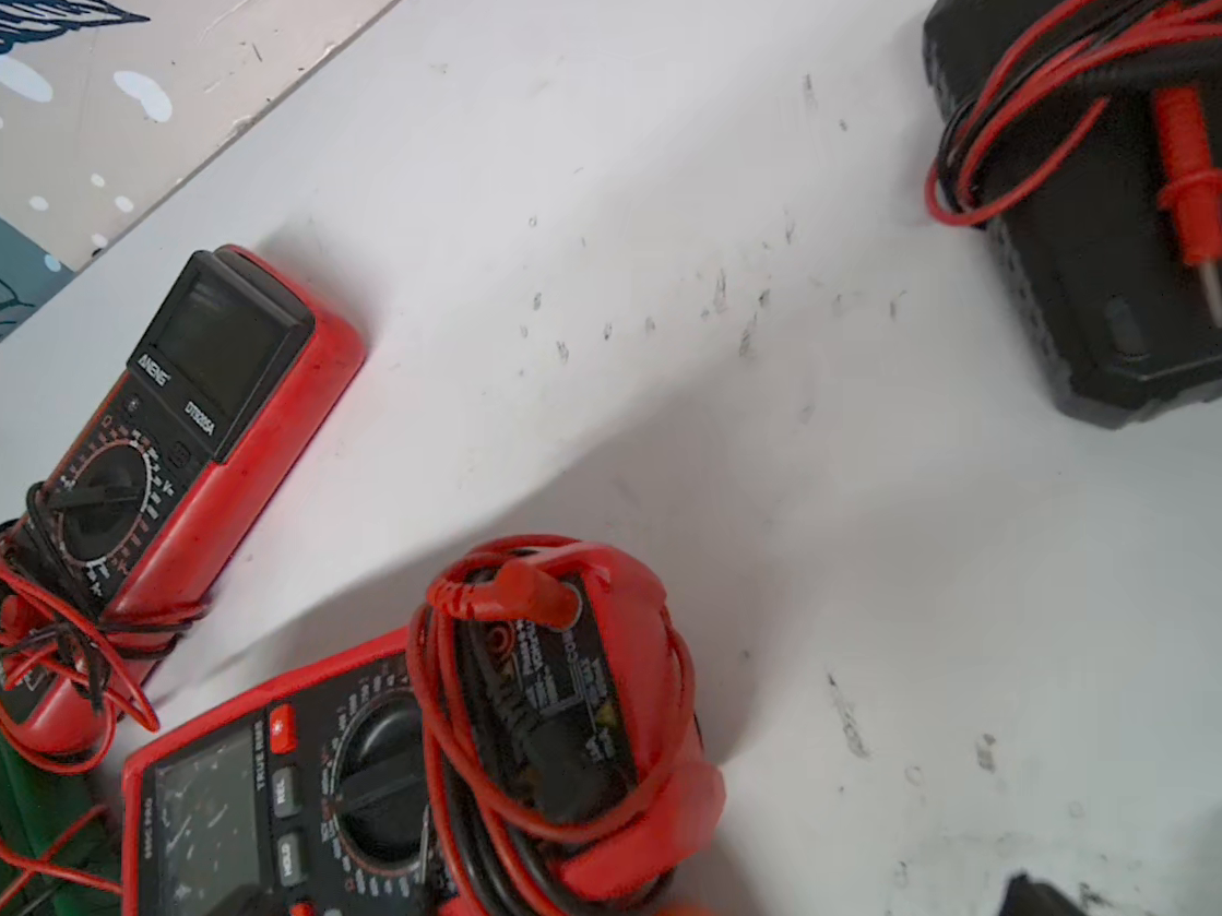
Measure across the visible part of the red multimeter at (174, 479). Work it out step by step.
Physical size ≈ 18.6 cm
Edge pixels: (0, 724), (307, 294)
Size in pixels = sqrt((307 - 0)^2 + (724 - 294)^2) = 528 px
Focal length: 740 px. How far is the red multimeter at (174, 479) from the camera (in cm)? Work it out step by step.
Depth = focal length * physical size / size in pixels = 740 * 18.6 / 528 = 26.1 cm
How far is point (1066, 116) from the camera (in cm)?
17.5
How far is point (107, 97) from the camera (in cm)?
39.4
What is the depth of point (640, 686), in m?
0.17
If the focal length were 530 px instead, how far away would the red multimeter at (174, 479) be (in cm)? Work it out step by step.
Depth = focal length * physical size / size in pixels = 530 * 18.6 / 528 = 18.7 cm
